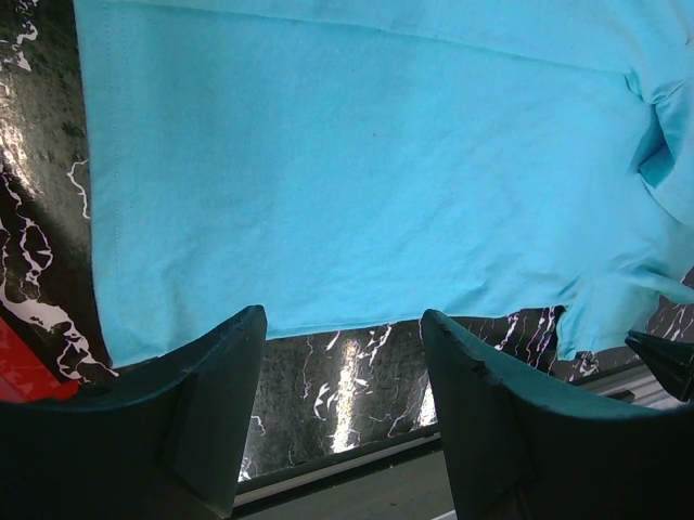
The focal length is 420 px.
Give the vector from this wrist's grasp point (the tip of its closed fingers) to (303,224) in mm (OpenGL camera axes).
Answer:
(-25, 43, -104)

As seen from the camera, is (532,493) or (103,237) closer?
(532,493)

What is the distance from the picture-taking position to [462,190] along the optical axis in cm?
29.1

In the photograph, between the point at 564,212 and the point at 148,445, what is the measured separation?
36.1 cm

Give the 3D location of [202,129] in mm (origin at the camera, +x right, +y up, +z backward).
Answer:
(-72, 66, -207)

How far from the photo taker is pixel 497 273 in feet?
1.120

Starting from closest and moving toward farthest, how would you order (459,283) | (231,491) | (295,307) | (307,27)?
(231,491) → (307,27) → (295,307) → (459,283)

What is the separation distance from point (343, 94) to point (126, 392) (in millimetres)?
197

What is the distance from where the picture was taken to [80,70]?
0.177 meters

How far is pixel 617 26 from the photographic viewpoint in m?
0.286

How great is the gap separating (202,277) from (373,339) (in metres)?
0.142

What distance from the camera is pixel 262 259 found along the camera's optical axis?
0.827 ft

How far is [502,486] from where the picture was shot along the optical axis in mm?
76

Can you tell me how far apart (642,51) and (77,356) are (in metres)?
0.426

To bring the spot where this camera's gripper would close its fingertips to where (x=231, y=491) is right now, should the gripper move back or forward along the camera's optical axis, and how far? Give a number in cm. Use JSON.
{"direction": "back", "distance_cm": 3.8}

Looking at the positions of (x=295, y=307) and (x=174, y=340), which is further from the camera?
(x=295, y=307)

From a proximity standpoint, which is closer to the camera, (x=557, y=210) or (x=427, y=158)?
(x=427, y=158)

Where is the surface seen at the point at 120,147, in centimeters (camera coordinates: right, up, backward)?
(-10.6, 5.4, -19.5)

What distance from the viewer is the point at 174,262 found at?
0.753 ft

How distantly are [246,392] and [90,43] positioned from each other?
0.159 metres

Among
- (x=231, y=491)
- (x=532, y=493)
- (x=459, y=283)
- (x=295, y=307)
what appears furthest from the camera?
(x=459, y=283)

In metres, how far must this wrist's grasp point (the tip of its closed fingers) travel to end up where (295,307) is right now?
0.133

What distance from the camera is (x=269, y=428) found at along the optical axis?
32.0 centimetres

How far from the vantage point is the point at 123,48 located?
17.9cm

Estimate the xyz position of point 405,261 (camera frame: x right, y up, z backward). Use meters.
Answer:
(0.040, 0.002, -0.300)

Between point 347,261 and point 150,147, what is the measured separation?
0.440 ft

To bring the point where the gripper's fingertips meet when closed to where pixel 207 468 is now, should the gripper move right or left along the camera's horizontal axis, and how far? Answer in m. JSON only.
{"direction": "left", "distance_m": 0.029}
